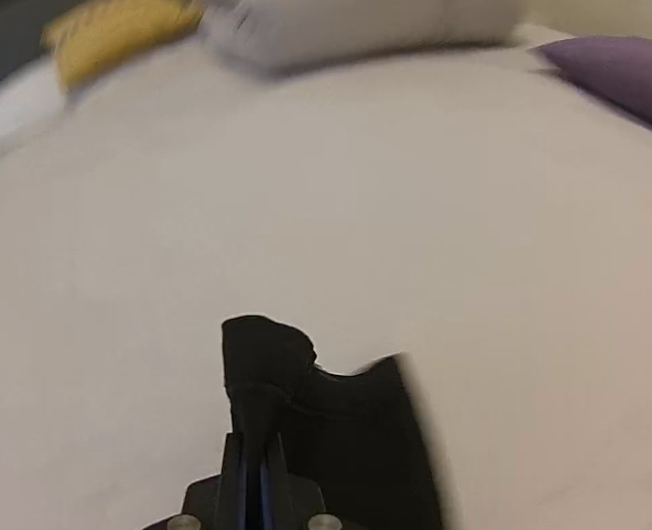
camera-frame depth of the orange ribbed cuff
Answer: I'd need a view that shows the orange ribbed cuff, and this one doesn't.
